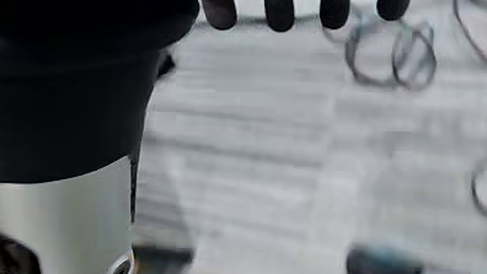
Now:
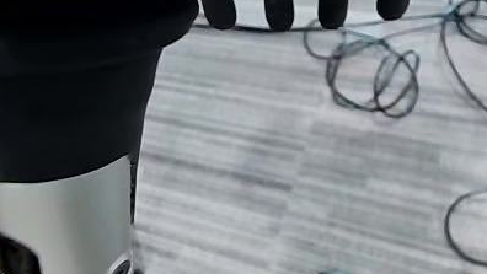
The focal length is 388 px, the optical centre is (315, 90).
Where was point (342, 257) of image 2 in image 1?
[374, 225]
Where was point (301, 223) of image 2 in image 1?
[333, 196]
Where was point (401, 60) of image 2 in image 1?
[417, 35]
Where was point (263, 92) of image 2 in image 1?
[286, 79]
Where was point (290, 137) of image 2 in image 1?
[315, 118]
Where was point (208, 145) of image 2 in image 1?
[239, 133]
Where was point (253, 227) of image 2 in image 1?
[289, 204]
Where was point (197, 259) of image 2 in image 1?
[240, 237]
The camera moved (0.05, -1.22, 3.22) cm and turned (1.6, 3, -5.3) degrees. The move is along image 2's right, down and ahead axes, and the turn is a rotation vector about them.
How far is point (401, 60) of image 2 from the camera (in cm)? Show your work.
Same point in image 1: (417, 35)
Lens distortion: small
Without the rotation = (417, 35) rotated by (-1.6, -3, 5.3) degrees = (399, 55)
Parallax in y = 55 − 60 = -5 px, too small to triangulate
Depth ≈ 72.0 cm
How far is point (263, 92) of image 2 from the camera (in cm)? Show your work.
Same point in image 1: (286, 79)
Lens distortion: small
Without the rotation = (286, 79) rotated by (-1.6, -3, 5.3) degrees = (266, 86)
Parallax in y = 86 − 92 = -6 px, too small to triangulate
Depth ≈ 73.9 cm
